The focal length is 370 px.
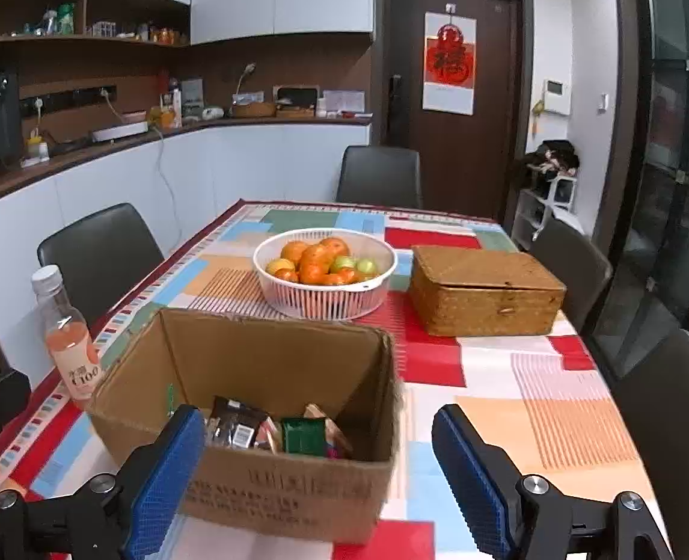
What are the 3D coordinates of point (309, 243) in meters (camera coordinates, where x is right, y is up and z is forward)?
(-0.073, 0.077, 0.782)

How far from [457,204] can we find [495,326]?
81.46 inches

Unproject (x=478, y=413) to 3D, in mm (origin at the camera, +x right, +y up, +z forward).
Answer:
(176, -169, 437)

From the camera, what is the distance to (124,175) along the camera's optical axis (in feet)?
4.06

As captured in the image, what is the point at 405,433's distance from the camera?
40.9cm

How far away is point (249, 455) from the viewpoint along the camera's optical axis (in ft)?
0.68

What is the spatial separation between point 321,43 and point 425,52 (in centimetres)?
66.5

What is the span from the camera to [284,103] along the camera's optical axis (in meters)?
1.97

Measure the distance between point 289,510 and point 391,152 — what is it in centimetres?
170.3

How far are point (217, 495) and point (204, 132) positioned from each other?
2.00 m

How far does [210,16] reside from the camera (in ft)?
5.25

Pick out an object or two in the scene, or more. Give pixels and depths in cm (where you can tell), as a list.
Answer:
- snack packets [276, 430]
- cardboard box [276, 488]: 22.7 cm

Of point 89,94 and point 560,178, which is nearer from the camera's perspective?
point 89,94

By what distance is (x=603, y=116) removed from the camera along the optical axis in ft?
4.91

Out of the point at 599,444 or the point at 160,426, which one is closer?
the point at 160,426

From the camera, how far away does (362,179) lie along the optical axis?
1716 millimetres

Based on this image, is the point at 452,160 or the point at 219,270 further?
the point at 452,160

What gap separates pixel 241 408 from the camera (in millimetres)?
373
